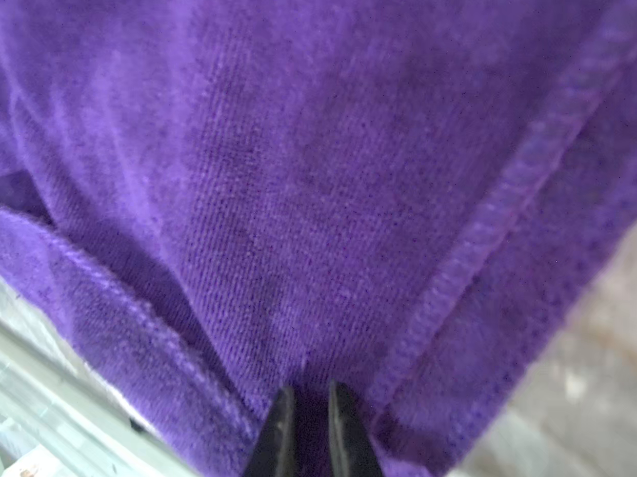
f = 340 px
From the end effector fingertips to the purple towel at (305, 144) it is 3 inches.
